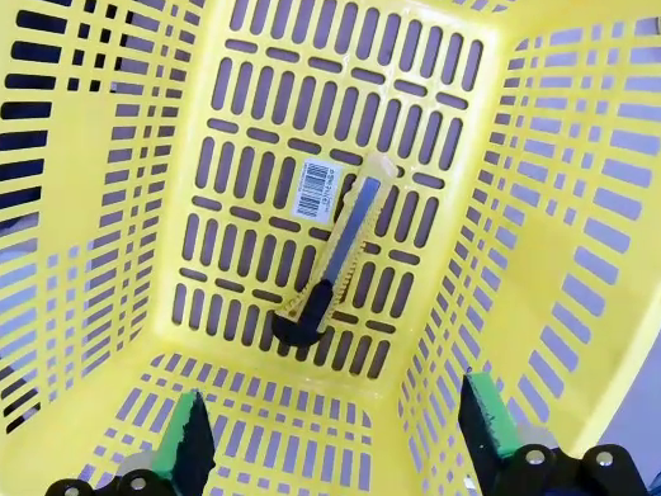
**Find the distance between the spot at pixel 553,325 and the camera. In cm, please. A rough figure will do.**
17 centimeters

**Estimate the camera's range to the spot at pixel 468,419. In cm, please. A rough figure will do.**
13 centimeters

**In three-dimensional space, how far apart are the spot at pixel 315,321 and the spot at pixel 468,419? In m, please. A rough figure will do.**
0.19 meters

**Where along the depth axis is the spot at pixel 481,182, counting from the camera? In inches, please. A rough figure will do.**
11 inches

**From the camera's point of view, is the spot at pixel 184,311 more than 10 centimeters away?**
yes

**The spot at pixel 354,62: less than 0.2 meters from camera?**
no

